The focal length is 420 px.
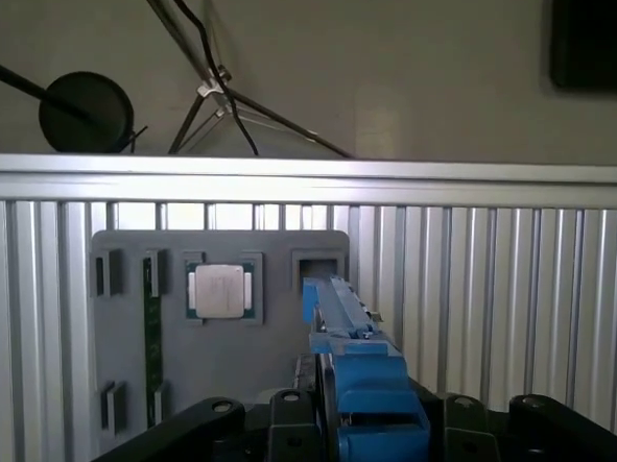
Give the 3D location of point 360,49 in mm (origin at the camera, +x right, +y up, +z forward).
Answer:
(146, 506, 1162)

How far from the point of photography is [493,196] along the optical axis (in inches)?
14.28

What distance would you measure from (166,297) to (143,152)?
0.880m

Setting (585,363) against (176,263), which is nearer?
(176,263)

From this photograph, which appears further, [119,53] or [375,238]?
[119,53]

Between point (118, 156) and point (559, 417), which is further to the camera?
point (118, 156)

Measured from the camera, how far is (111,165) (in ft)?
1.098

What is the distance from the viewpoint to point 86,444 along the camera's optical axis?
1.090 feet

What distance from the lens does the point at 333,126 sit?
3.777 feet

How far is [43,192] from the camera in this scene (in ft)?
1.085

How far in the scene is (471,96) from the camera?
46.70 inches

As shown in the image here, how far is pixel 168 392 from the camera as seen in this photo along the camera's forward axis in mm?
329

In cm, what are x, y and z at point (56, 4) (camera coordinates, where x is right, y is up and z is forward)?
(-65.9, 59.4, 109.2)

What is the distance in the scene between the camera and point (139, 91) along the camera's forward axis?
3.620 feet

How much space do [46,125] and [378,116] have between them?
86.5 cm

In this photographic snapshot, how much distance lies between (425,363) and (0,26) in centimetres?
132.9

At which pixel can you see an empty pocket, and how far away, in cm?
[318,266], 33.2 cm

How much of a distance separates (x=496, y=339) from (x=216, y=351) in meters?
0.243

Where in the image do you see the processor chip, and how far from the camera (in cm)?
[219, 290], 32.2 cm
